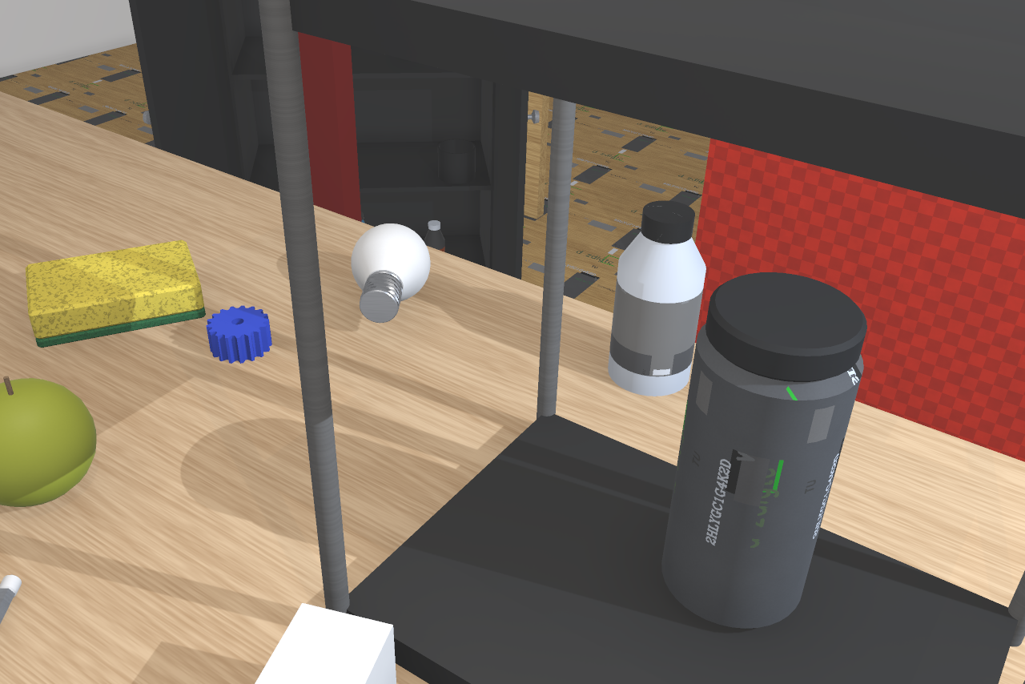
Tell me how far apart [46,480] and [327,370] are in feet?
0.683

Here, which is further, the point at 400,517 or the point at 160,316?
the point at 160,316

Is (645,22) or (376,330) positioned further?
(376,330)

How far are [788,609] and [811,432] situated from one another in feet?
0.345

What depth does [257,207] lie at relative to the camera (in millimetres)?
816

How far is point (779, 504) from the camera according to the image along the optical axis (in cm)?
39.6

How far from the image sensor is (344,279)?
0.723 m

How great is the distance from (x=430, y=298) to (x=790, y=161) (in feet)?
4.714

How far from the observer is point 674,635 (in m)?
0.440

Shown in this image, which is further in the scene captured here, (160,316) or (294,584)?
(160,316)

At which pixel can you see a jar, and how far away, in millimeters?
(761, 444), 381 millimeters

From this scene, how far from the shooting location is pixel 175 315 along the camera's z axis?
0.666 meters

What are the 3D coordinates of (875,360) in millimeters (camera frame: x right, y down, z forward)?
(750, 37, 2057)

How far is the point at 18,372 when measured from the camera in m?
0.618

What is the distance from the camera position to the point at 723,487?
1.311 feet

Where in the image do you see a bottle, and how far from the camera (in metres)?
[657,303], 0.578 metres

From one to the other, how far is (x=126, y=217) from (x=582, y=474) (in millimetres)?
468

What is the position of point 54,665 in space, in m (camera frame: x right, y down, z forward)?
(-0.202, 0.142, 0.438)

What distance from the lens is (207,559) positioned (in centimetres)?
49.2
